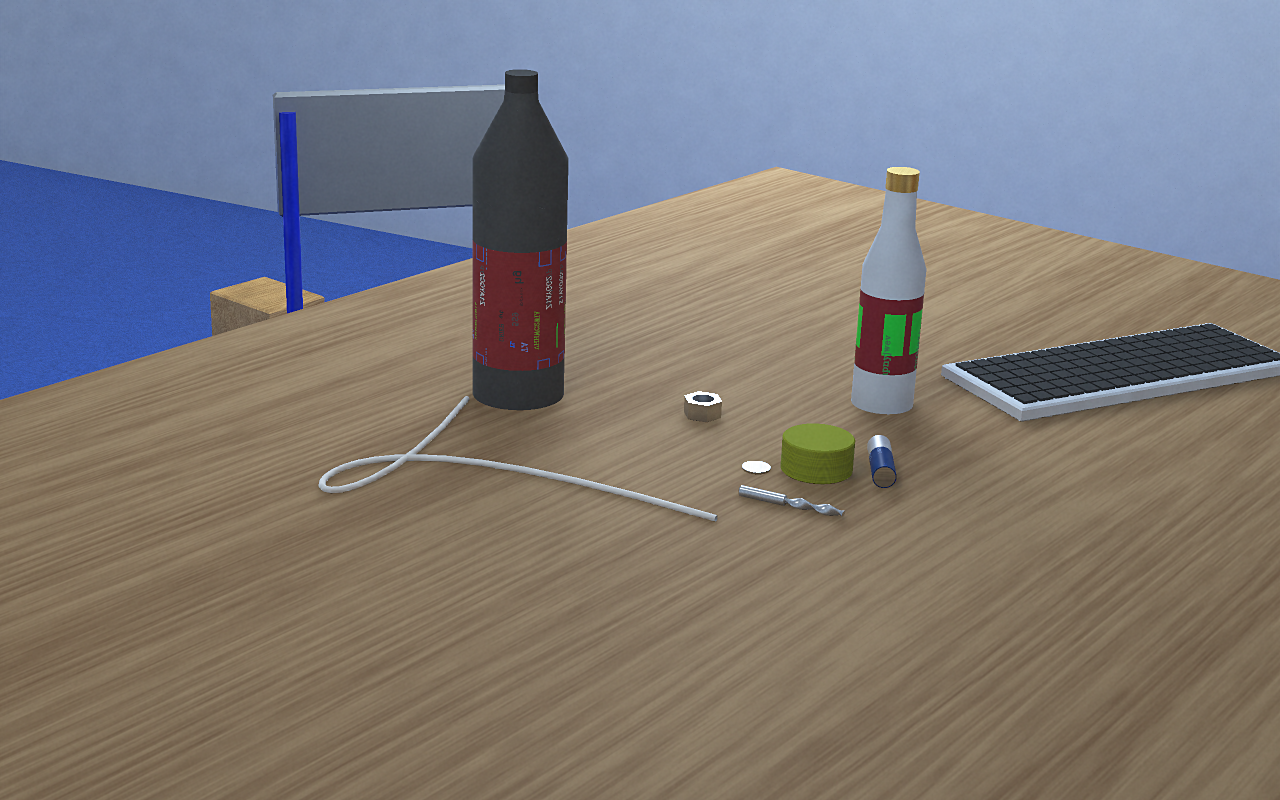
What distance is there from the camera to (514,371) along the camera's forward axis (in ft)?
5.483

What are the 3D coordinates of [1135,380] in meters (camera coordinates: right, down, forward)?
(0.491, -0.019, 1.770)

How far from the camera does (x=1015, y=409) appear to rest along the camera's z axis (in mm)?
1705

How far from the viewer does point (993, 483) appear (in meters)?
1.567

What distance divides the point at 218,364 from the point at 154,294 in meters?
2.950

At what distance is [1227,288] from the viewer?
2117mm

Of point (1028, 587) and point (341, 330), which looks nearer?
point (1028, 587)

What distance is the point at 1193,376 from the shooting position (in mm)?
1794

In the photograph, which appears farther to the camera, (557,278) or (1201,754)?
(557,278)

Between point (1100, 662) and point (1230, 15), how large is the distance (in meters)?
3.023

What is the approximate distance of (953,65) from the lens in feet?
13.991

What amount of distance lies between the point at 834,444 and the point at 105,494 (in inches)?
24.36

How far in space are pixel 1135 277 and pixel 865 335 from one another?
0.598 m

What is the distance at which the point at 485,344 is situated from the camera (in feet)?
5.489

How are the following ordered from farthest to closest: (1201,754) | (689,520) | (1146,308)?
(1146,308) > (689,520) > (1201,754)

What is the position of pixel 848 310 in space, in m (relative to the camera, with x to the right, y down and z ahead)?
(0.233, -0.100, 1.993)

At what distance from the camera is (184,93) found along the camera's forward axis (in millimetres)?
5348
